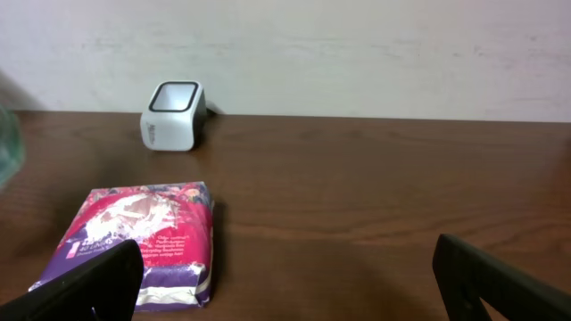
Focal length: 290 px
1. how far away is the surface at (98, 166) from the camera in this shot
(Unit: cm)
45.3
2. For the log: distance between the surface at (98, 166) and the surface at (318, 220) in cm?
35.6
3. what is distance of the surface at (422, 279) to the camera
(Unit: cm)
27.3
4. depth of the surface at (409, 170)
(Unit: cm)
43.1
